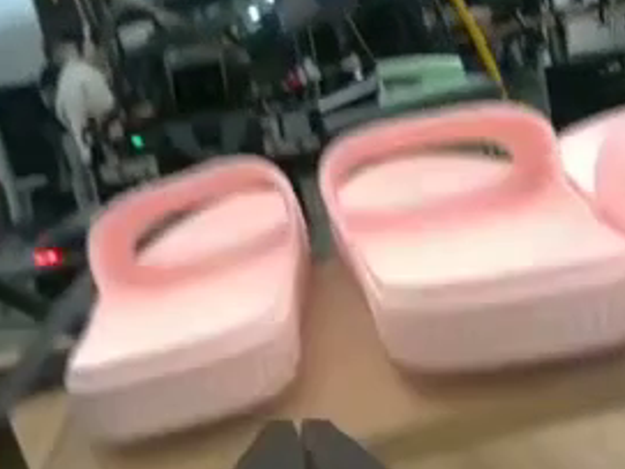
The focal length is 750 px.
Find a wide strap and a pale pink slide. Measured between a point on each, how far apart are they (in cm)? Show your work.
Wide strap: pixel (241, 174), depth ≈ 34.2 cm
Pale pink slide: pixel (183, 359), depth ≈ 22.4 cm
Gap in the image plane ≈ 8.0 cm
Depth gap = 34.2 - 22.4 = 11.8 cm
Total distance = √(gap in the image plane² + depth gap²) = √(8.0² + 11.8²) = 14.3 cm
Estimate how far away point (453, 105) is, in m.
1.03
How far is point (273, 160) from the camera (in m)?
0.59
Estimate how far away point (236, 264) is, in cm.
32.5
